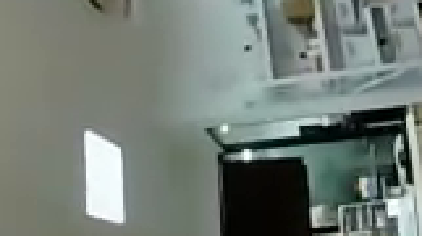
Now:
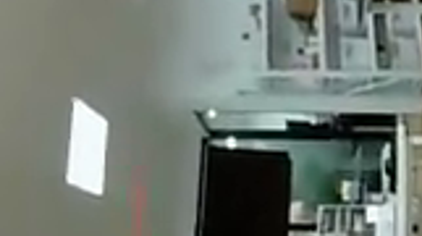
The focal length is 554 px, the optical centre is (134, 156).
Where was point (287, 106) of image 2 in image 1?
[297, 111]
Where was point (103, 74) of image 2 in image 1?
[111, 103]
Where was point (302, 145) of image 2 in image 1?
[316, 148]
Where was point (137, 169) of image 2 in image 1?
[155, 193]
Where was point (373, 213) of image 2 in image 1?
[394, 206]
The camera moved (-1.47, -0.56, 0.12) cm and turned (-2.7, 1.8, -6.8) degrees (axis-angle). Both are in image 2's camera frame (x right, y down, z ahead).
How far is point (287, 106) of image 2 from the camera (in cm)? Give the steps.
Match in image 1: (297, 111)
Lens distortion: too large to triangulate
Depth ≈ 486.6 cm
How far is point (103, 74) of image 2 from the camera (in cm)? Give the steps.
Match in image 1: (111, 103)
Lens distortion: small
Corrected for the turn = (111, 103) rotated by (2.7, -1.8, 6.8) degrees = (101, 73)
Disparity in x = 101 - 103 = -2 px, too small to triangulate
Depth ≈ 413.3 cm
